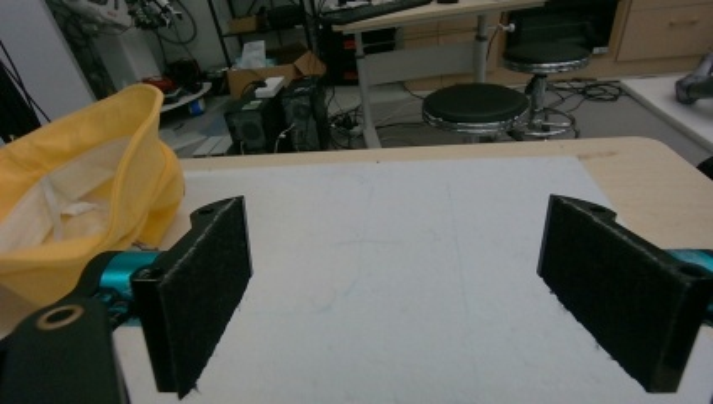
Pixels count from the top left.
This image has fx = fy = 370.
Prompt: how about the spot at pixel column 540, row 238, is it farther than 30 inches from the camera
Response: no

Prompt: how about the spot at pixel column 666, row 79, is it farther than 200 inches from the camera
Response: no

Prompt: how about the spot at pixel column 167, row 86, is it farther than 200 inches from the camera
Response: no

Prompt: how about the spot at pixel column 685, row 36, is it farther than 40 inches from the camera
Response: yes

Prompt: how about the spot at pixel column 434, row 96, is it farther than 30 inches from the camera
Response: yes

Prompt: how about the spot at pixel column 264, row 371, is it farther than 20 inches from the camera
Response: no

